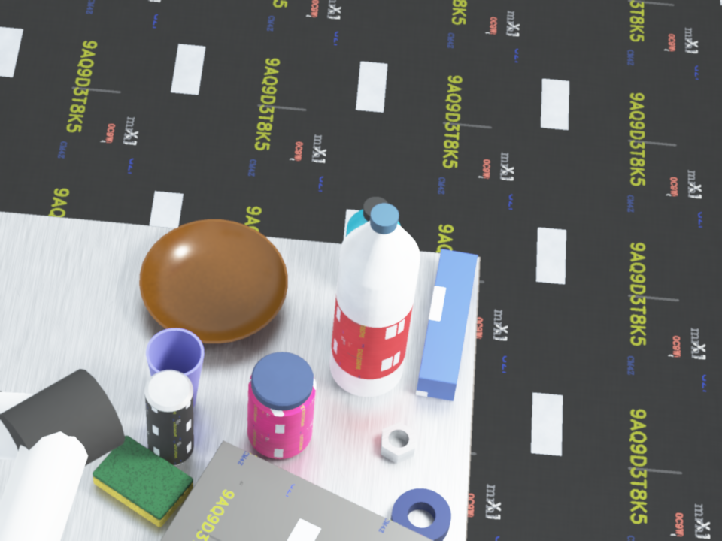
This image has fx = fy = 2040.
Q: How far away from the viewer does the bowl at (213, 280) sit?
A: 2.47 metres
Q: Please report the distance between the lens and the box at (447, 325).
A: 2.41 metres
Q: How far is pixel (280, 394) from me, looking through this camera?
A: 2.25 metres
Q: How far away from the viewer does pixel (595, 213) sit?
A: 3.65 metres
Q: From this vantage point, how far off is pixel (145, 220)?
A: 3.58 metres
